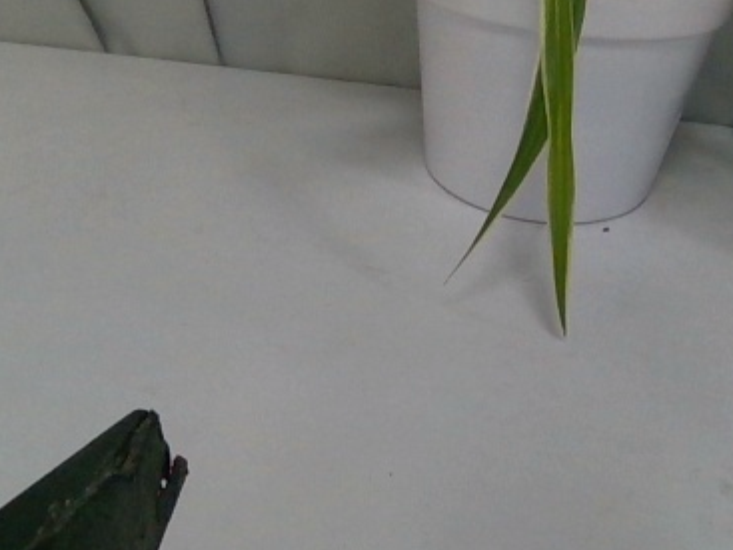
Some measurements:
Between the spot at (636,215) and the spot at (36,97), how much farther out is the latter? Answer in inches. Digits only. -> 4.5
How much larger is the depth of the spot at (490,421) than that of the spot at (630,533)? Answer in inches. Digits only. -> 1.8
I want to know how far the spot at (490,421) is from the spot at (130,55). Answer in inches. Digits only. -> 19.0
